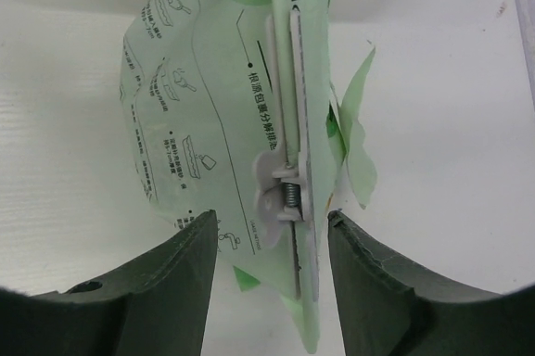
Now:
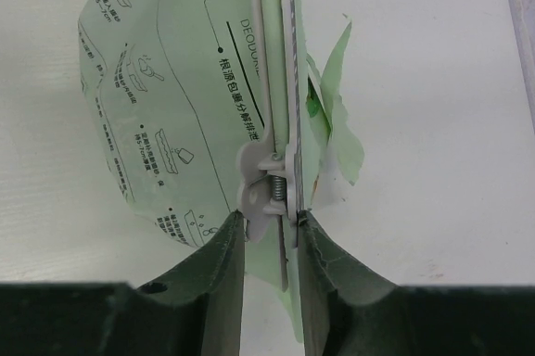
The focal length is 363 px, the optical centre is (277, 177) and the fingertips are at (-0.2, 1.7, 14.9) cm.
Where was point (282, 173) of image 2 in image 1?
[295, 179]
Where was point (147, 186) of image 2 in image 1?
[171, 188]
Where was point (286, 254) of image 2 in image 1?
[299, 261]
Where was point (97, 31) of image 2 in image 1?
[140, 46]
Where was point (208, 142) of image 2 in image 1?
[230, 150]
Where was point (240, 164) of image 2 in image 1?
[256, 171]
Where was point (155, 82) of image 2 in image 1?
[187, 93]
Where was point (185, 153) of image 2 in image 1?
[209, 160]
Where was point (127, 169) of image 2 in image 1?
[154, 171]
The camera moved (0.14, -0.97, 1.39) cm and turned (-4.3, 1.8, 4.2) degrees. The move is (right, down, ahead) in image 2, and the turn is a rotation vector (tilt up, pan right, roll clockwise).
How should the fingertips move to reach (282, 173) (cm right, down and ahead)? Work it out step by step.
Same point in image 1: (295, 179)
Lens distortion: small
Corrected for the turn = (295, 179) rotated by (4.3, -1.8, -4.2) degrees = (283, 151)
Shift in y = 151 - 173 = -22 px
Pixels from centre = 151 - 177 = -26 px
Depth = (focal length · move down - pixels from centre · move ahead) / shift = (363 · (-0.97) - (-26) · 1.39) / (-22) = (-352.11 - (-36.14)) / (-22) = -315.97 / (-22) = 14.4 cm
Right of the camera = (x - centre x) · depth / focal length = (282 - 277) · 14.4 / 363 = 0.2 cm
Down from the camera = (y - centre y) · depth / focal length = (173 - 177) · 14.4 / 363 = -0.2 cm
From the fingertips = (right, down, depth) - fingertips = (0.2, -0.2, 14.4) - (-0.2, 1.7, 14.9) = (0.4, -1.9, -0.5) cm
Between the fingers? maybe
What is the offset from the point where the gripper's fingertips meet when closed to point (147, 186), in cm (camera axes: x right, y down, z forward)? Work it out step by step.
Same point in image 1: (171, 188)
Lens distortion: small
Corrected for the turn = (171, 188) rotated by (4.3, -1.8, -4.2) degrees = (159, 169)
Shift in y = 169 - 186 = -17 px
Pixels from centre = 169 - 177 = -8 px
Depth = (focal length · move down - pixels from centre · move ahead) / shift = (363 · (-0.97) - (-8) · 1.39) / (-17) = (-352.11 - (-11.12)) / (-17) = -340.99 / (-17) = 20.1 cm
Right of the camera = (x - centre x) · depth / focal length = (147 - 277) · 20.1 / 363 = -7.2 cm
Down from the camera = (y - centre y) · depth / focal length = (186 - 177) · 20.1 / 363 = 0.5 cm
From the fingertips = (right, down, depth) - fingertips = (-7.2, 0.5, 20.1) - (-0.2, 1.7, 14.9) = (-7.0, -1.2, 5.2) cm
Between the fingers? no
